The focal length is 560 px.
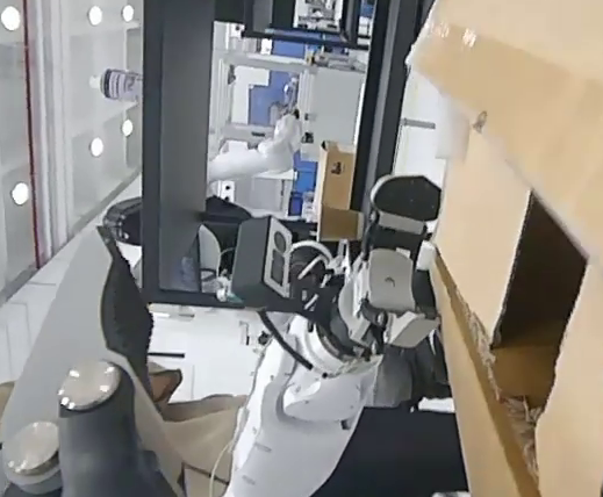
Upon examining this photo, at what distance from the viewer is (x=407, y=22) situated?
26.81 inches

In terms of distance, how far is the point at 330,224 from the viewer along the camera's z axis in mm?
1018

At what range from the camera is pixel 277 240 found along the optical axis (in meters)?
0.46

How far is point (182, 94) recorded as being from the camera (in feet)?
2.74

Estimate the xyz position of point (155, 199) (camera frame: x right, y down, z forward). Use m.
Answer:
(-0.195, -0.065, 0.800)

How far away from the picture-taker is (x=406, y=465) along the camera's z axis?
94.7 cm

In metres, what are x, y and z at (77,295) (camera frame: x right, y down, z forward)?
(-0.039, 0.008, 0.109)

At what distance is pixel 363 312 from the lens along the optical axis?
1.433 feet

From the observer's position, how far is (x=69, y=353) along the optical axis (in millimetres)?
100

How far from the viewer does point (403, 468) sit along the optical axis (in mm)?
945

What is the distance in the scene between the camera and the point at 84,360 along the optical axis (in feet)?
0.31
